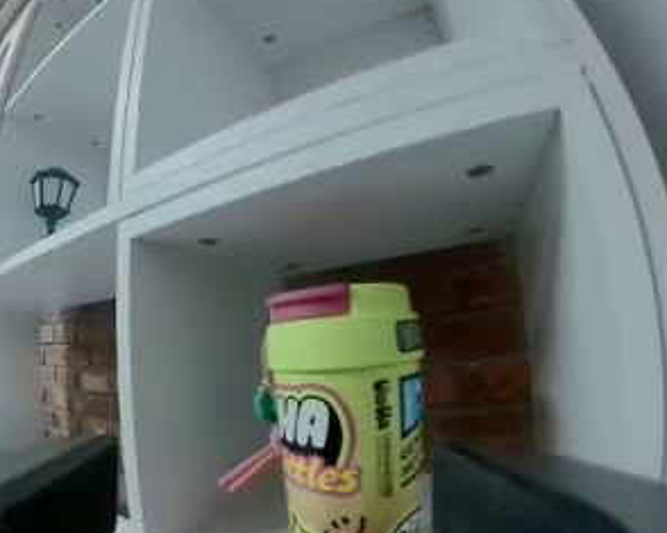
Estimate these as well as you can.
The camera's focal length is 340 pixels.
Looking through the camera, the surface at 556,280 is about 19.7 cm away.
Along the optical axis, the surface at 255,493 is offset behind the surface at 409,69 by 12.6 cm.
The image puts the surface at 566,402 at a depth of 19.7 cm.
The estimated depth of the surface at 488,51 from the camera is 14.3 cm.
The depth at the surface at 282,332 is 16.6 cm.
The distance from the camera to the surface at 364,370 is 15.0 cm.
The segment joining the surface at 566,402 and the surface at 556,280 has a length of 7.7 cm.
